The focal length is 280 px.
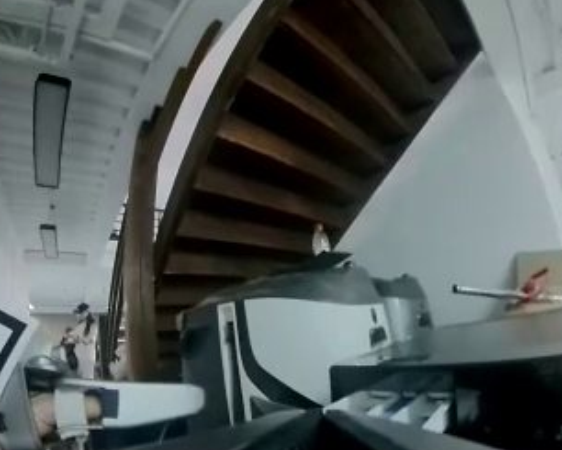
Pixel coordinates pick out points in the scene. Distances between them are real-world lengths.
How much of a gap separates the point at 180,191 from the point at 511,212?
1.838 m

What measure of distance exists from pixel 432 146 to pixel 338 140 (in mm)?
688

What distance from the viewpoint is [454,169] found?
159.3 centimetres

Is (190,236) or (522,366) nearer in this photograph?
(522,366)

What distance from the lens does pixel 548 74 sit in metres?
1.657

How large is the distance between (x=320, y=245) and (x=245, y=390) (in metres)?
0.600

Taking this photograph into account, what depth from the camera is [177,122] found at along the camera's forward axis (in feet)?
5.154

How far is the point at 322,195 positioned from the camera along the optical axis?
6.304 feet

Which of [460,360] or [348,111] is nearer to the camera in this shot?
[460,360]

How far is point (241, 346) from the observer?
70.5 centimetres

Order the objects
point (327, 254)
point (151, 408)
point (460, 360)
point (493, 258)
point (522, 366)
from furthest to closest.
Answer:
point (493, 258)
point (327, 254)
point (460, 360)
point (522, 366)
point (151, 408)

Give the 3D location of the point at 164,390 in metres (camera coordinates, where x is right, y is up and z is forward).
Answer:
(-0.083, -0.107, 0.162)

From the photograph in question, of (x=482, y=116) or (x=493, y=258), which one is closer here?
(x=493, y=258)

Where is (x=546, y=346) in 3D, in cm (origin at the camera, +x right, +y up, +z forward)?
(29.0, -12.3, 19.9)

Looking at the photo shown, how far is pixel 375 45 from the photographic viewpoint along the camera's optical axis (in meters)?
1.342

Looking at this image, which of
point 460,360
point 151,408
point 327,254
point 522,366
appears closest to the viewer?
point 151,408

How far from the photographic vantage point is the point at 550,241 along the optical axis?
3.715 ft

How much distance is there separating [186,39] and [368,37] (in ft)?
3.068

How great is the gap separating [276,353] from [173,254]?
114.6 centimetres

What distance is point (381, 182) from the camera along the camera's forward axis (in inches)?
75.89

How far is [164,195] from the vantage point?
179.3cm

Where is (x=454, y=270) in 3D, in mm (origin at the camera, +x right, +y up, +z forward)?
(1064, -257, 1474)

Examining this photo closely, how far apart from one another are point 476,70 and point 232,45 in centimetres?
162.3
